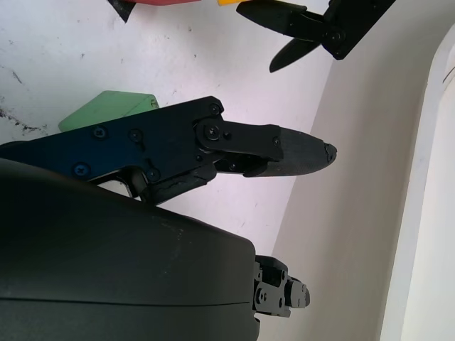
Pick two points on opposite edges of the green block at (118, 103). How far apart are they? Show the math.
Actual size ≈ 6.0 cm
Edges: (70, 115), (151, 95)
Apparent size = √((151 − 70)² + (115 − 95)²) = 83 px
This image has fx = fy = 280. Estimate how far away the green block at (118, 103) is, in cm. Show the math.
Distance = focal length × actual size / apparent size = 280 × 6.0 / 83 = 20.2 cm
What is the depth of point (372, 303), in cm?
71.2
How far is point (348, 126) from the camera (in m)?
0.953
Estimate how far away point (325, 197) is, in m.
0.853
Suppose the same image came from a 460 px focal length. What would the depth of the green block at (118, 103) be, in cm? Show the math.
Distance = focal length × actual size / apparent size = 460 × 6.0 / 83 = 33.3 cm
